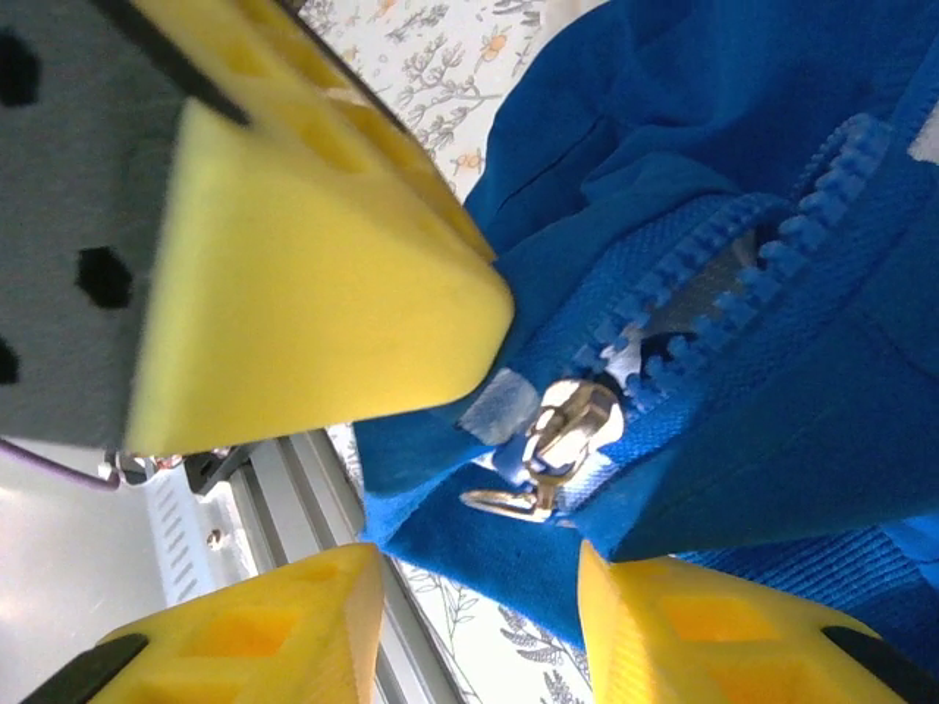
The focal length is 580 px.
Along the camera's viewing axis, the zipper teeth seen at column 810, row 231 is 6.5 cm out.
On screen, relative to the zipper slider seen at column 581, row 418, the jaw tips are lower.
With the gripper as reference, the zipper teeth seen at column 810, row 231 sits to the right.
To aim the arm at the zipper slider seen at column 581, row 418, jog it 1.1 cm to the right and 3.8 cm up.
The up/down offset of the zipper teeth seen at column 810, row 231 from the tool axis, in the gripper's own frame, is 5.7 cm up.
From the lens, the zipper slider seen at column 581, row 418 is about 6.4 cm away.
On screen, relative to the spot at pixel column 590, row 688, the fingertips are higher.
